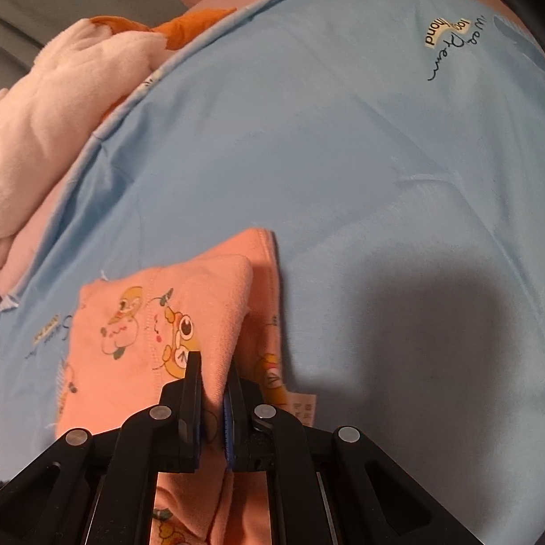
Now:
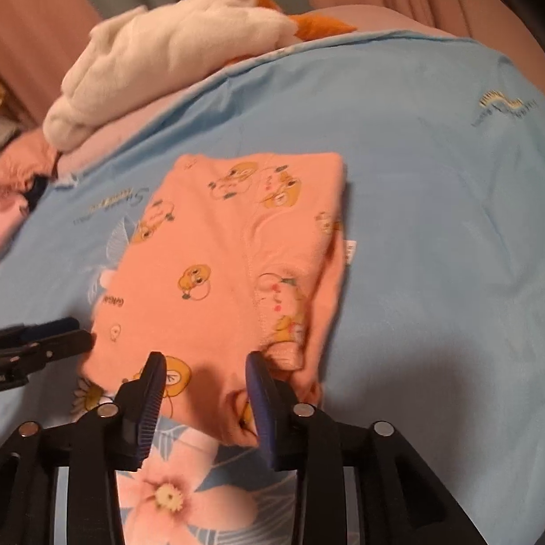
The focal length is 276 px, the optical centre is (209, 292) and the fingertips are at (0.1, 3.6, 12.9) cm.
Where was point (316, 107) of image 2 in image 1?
[211, 141]
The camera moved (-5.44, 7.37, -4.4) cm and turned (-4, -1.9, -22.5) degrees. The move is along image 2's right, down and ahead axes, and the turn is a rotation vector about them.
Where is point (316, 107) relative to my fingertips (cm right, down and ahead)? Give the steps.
Same point in image 1: (211, 141)
Lens distortion: too large to triangulate
Depth ≈ 21.7 cm
Right of the camera ≈ 10.8 cm
Down from the camera ≈ -18.6 cm
From the fingertips = (right, down, depth) - fingertips = (10.8, -18.6, 21.7) - (0.1, 3.6, 12.9) = (10.7, -22.2, 8.8) cm
Would closing now pinch that exact spot? no
